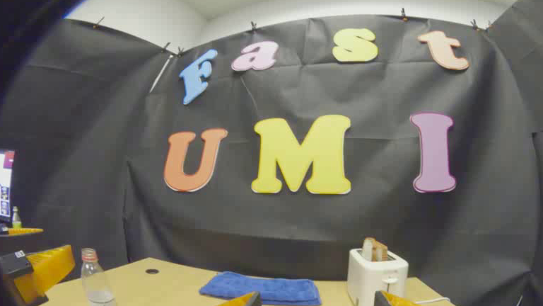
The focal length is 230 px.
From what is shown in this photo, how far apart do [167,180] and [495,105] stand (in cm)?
142.7

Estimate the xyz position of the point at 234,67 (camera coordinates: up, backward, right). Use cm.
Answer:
(48.2, -107.7, -19.4)

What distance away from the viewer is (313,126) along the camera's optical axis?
848 mm

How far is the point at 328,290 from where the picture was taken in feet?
1.993

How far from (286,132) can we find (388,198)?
45.4 centimetres

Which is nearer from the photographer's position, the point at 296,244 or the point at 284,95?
the point at 296,244

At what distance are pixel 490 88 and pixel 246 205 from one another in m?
1.101

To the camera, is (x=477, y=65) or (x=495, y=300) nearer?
(x=495, y=300)

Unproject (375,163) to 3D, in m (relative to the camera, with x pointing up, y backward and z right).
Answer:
(-0.026, -0.722, 0.343)

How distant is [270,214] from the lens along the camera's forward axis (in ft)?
2.660

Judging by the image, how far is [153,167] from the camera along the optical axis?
3.532ft

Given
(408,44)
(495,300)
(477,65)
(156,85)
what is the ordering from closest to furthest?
(495,300) → (477,65) → (408,44) → (156,85)

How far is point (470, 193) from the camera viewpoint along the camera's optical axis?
55.2 cm

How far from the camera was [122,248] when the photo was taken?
0.957m

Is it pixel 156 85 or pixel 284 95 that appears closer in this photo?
pixel 284 95

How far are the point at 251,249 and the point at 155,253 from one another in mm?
574

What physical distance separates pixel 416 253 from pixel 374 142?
1.509ft

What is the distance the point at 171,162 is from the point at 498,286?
1.491 meters

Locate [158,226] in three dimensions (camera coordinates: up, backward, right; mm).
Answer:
(-354, -992, -564)

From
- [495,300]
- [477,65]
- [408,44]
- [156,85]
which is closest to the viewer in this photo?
[495,300]

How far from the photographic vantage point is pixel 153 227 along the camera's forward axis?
1.019 metres

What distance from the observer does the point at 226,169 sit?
0.928 meters

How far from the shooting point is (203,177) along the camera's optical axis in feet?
3.140
